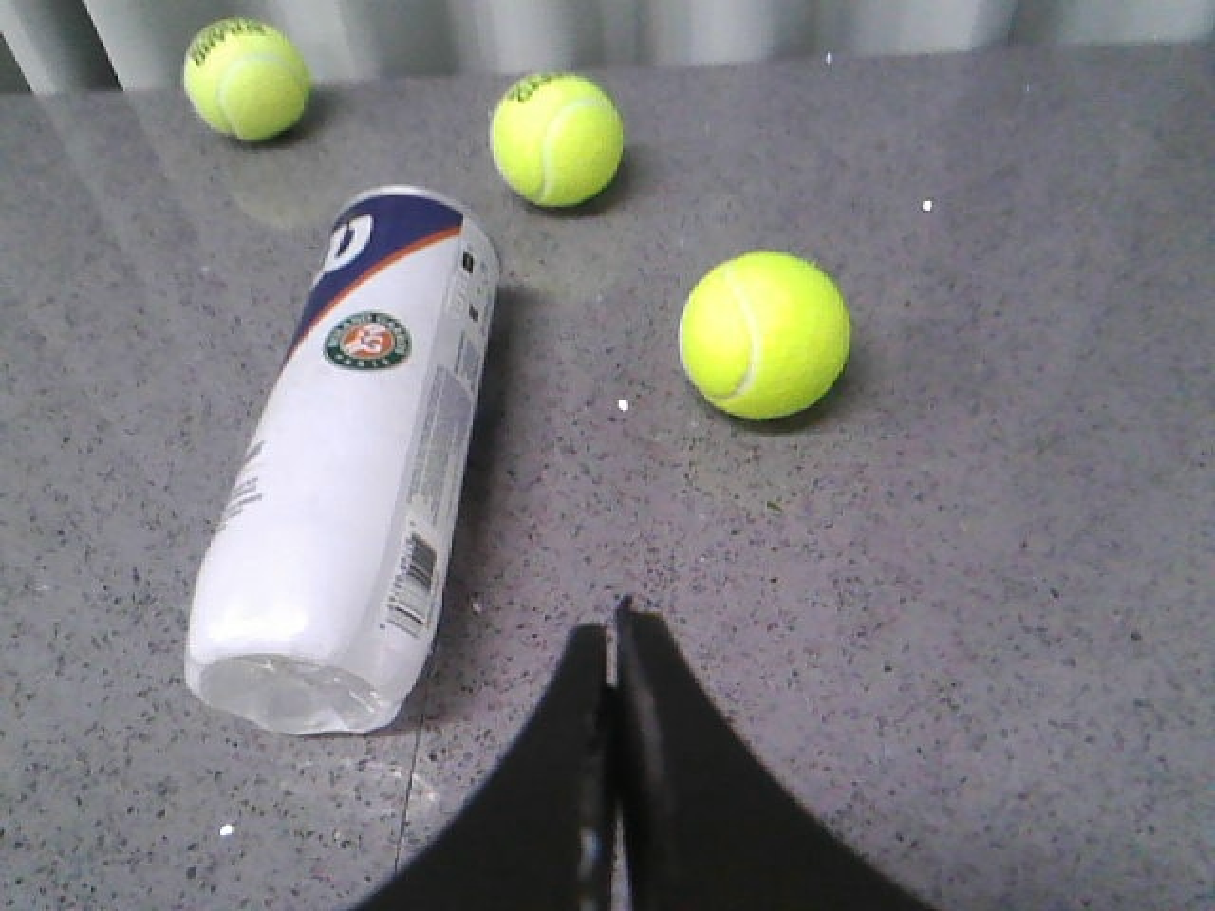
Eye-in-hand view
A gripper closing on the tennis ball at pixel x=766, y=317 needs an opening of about 65mm.
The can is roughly 71mm across.
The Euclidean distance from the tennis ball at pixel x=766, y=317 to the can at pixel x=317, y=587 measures 186mm.
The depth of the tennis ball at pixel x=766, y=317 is 350mm.
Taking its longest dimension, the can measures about 218mm.
